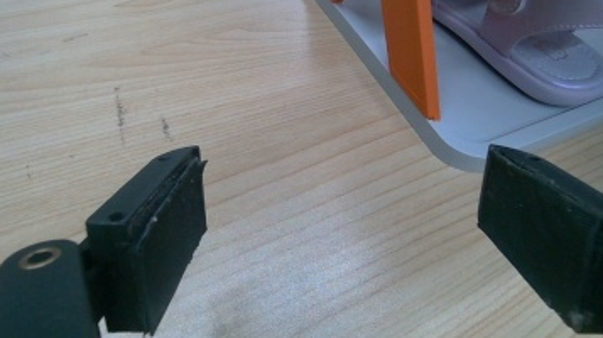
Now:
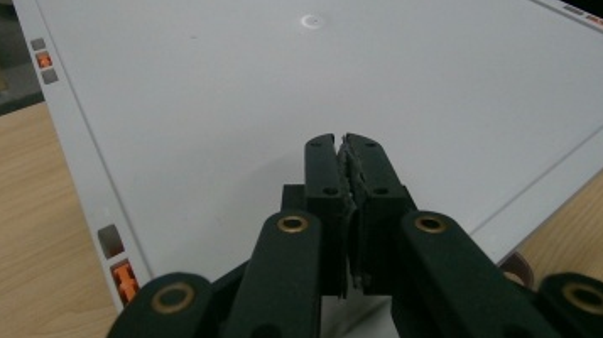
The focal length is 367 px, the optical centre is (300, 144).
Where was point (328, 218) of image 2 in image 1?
on the gripper
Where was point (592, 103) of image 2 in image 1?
out of view
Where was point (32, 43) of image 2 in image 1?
out of view
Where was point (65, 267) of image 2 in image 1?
out of view
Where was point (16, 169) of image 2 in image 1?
out of view
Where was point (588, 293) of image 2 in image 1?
on the gripper
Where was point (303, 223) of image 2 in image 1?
on the gripper
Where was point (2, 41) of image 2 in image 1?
out of view
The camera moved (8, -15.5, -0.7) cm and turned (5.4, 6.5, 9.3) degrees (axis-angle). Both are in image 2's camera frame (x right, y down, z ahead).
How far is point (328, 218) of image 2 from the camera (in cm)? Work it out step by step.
Same point in image 1: it moves with the camera, so can't triangulate
Depth ~ 7.5 cm
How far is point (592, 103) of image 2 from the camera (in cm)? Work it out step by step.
Same point in image 1: out of view, so can't triangulate
Depth ~ 14.3 cm
